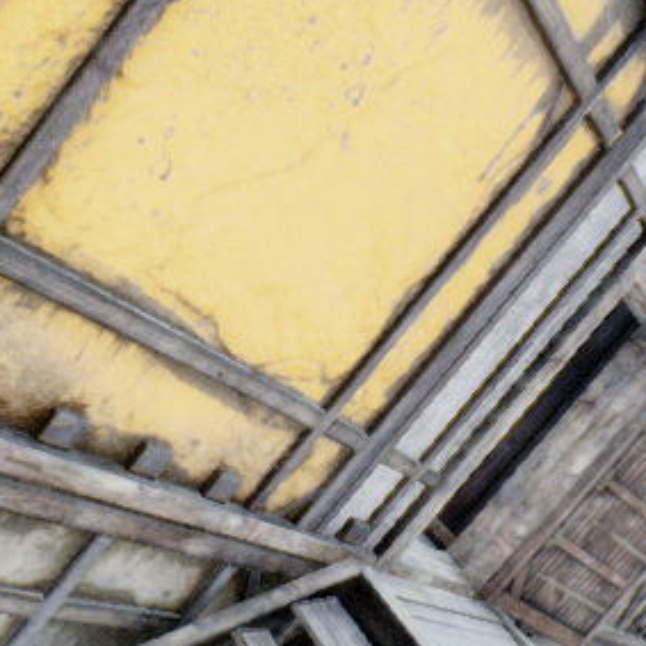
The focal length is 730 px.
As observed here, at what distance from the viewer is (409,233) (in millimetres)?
2972

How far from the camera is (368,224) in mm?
2810

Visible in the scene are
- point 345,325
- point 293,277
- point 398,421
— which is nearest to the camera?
point 293,277

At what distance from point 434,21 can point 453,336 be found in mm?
1483

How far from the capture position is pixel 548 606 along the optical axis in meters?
5.44

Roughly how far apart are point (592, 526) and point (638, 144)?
284 cm

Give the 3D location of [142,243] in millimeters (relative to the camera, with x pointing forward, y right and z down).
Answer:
(2263, -579, -258)

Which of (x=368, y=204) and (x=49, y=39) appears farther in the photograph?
(x=368, y=204)

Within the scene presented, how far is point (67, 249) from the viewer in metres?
2.12

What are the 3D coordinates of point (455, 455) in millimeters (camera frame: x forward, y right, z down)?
(4111, 694, 702)

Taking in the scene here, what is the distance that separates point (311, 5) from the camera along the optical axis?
217 centimetres

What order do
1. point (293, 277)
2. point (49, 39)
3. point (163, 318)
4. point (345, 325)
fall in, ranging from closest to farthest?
point (49, 39) → point (163, 318) → point (293, 277) → point (345, 325)

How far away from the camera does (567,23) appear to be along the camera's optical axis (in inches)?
112

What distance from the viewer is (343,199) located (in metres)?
2.67

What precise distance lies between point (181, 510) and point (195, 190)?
4.53 ft

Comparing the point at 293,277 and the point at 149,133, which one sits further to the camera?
the point at 293,277

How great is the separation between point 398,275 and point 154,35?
1.49 m

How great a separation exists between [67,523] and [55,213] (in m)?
1.20

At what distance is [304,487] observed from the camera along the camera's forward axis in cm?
349

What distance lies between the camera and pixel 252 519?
129 inches

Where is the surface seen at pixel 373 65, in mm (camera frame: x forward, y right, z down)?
(2421, 159, -867)

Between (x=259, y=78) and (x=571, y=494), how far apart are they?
390 centimetres
